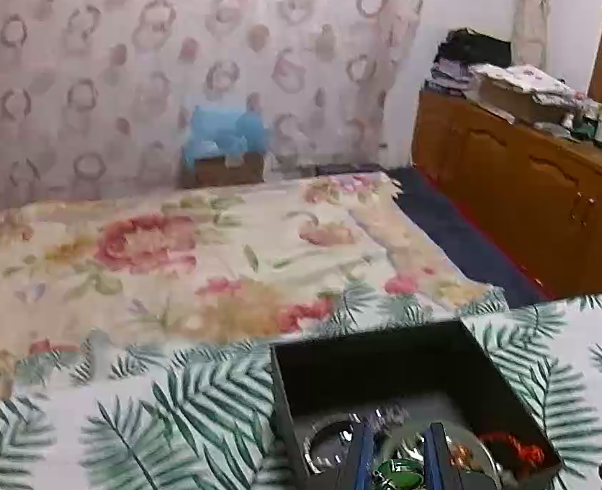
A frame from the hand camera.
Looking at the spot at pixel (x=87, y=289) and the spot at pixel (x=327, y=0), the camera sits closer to the spot at pixel (x=87, y=289).
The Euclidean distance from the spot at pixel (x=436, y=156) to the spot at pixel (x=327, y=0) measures 0.94m.
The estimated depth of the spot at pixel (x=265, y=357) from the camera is 0.32m.
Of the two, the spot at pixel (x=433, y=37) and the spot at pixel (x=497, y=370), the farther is the spot at pixel (x=433, y=37).
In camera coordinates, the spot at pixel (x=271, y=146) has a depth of 2.09m.
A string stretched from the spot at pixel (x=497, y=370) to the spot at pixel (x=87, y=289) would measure 0.88m.
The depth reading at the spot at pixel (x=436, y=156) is 2.11m.
